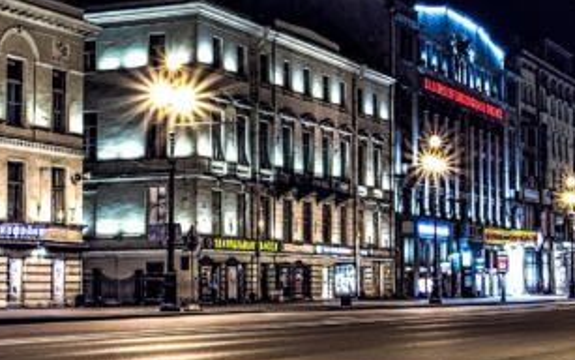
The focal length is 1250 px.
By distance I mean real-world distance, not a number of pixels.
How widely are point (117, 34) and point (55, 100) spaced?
843 cm

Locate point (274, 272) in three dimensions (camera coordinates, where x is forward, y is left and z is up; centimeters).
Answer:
(6601, 67, -486)

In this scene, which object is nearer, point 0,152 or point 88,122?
point 0,152

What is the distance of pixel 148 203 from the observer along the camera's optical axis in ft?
200

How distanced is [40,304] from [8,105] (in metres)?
8.45

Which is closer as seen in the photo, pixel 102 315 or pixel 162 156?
pixel 102 315

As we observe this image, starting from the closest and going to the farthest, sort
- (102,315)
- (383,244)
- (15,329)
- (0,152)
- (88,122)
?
(15,329) < (102,315) < (0,152) < (88,122) < (383,244)

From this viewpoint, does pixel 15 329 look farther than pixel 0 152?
No

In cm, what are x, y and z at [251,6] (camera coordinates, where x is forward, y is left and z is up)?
(7589, 215, 1050)

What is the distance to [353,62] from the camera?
243 feet

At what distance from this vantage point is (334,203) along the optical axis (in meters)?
72.7

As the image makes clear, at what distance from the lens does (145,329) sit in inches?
1219

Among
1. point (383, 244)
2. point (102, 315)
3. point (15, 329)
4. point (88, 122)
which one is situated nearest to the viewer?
point (15, 329)

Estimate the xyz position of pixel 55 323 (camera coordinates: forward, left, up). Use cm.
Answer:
(3714, 675, -417)

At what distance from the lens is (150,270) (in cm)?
6060

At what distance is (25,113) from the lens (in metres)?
53.7

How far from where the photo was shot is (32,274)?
53.2 m

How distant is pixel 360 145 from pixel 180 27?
61.5 feet

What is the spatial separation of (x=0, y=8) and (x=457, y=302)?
3104 centimetres

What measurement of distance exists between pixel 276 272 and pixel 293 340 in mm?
41862

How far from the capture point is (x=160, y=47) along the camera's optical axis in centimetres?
6132

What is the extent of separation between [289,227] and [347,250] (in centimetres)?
660

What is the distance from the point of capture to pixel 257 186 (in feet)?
212
